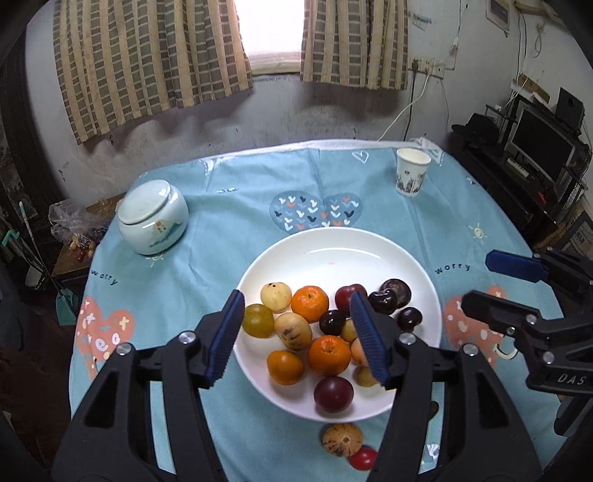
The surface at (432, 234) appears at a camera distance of 13.8 in.
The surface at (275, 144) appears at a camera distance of 39.6 in.
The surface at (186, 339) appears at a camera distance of 2.9 in.
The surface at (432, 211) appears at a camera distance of 15.2 in.
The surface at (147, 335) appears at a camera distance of 9.6 in.
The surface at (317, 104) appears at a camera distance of 34.6 in.
